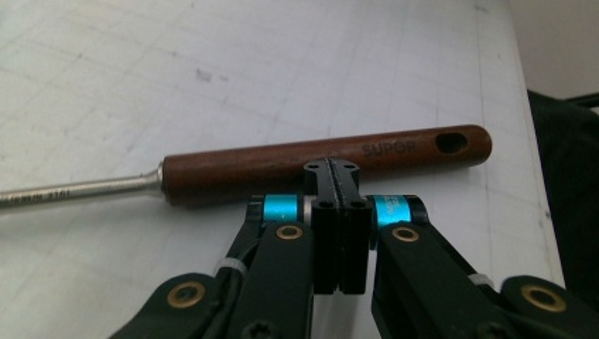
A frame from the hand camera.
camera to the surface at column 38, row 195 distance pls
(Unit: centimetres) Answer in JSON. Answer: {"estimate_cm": 9.7}
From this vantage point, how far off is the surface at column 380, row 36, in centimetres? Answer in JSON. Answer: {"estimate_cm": 18.1}
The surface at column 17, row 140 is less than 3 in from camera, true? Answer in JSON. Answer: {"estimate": false}
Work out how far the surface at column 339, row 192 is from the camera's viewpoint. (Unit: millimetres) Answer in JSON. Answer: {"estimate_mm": 79}
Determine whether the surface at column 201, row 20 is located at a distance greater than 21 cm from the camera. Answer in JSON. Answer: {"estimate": false}
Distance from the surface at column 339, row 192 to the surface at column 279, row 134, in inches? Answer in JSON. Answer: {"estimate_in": 2.3}
